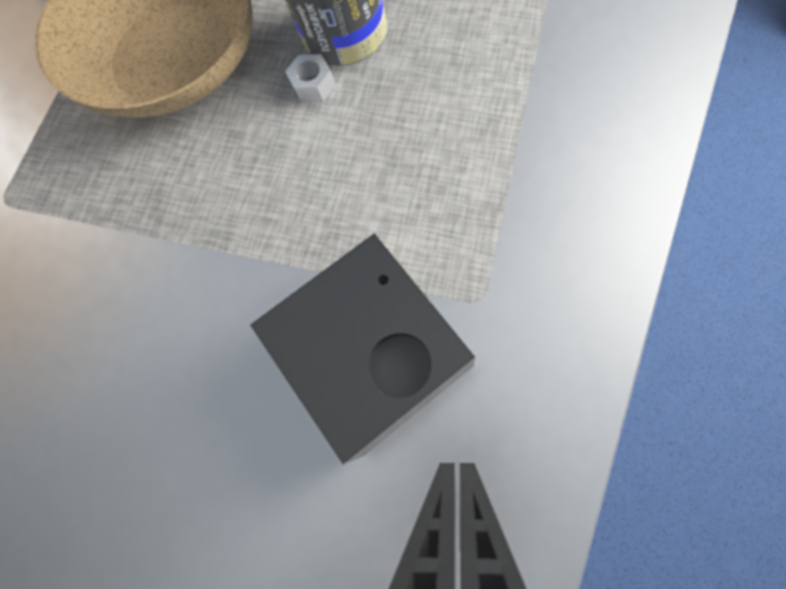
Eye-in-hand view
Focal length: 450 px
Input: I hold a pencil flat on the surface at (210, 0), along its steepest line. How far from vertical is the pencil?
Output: 59°
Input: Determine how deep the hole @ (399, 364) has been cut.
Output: 1.0 cm
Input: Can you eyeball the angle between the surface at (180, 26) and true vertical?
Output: 90°
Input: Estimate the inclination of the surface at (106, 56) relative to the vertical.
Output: 61°
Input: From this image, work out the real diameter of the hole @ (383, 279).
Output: 0.7 cm
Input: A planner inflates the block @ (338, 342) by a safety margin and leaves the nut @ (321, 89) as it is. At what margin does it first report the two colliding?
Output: 15.2 cm
